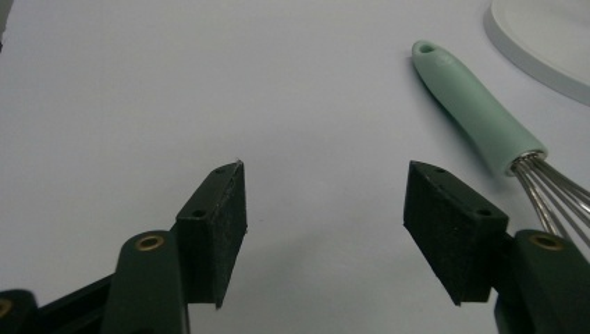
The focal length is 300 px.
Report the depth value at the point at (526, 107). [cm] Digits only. 20
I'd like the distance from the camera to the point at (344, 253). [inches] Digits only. 5
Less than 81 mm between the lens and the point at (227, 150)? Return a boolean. false
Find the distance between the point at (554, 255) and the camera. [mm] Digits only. 60
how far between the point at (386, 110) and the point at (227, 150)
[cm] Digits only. 10
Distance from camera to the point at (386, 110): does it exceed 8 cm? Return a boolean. true
